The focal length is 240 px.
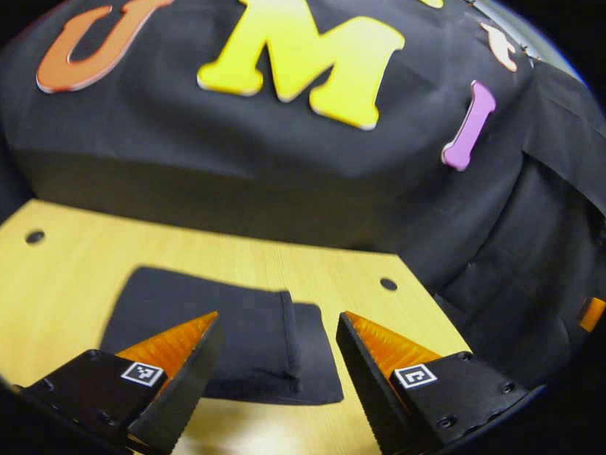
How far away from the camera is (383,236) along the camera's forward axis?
0.616m

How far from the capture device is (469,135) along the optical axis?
0.455m

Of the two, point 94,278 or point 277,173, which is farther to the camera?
point 277,173

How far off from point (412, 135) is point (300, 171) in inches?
10.45

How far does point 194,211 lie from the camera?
0.446 m

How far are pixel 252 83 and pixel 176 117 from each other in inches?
5.78

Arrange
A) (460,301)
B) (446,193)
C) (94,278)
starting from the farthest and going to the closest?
(460,301), (446,193), (94,278)

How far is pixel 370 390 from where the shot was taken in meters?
0.074

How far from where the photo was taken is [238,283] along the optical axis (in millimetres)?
412

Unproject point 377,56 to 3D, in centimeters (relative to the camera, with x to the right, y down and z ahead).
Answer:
(14.8, -36.6, 31.4)

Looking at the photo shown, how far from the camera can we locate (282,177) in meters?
0.437

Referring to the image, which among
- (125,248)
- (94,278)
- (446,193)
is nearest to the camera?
(94,278)

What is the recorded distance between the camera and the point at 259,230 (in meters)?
0.518

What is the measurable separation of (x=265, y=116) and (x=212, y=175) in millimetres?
155

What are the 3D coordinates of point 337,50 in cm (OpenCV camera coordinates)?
(6.7, -35.4, 30.1)

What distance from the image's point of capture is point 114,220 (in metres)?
0.390

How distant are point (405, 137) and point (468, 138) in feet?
0.741

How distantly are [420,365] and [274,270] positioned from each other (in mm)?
420

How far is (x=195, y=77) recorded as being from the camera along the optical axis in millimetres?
286

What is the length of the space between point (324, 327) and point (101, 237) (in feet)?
1.532

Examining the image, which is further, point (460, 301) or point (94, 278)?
point (460, 301)

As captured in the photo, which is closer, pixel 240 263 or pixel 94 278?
pixel 94 278

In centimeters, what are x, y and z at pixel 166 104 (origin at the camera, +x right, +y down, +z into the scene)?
(-23.1, -24.1, 30.0)
